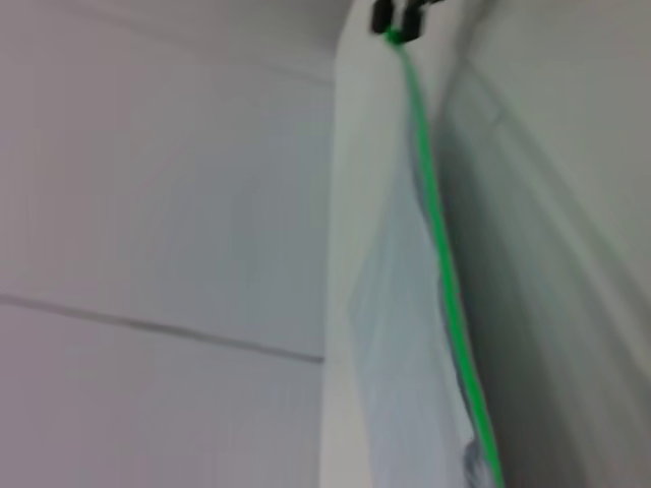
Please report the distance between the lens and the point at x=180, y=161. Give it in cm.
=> approx. 63.9cm
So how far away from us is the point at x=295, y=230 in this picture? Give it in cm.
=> approx. 62.9cm
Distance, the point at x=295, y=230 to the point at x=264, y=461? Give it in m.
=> approx. 0.230m
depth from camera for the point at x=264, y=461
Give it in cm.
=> approx. 50.0cm
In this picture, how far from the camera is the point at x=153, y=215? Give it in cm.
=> approx. 59.5cm
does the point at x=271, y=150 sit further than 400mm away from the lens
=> yes
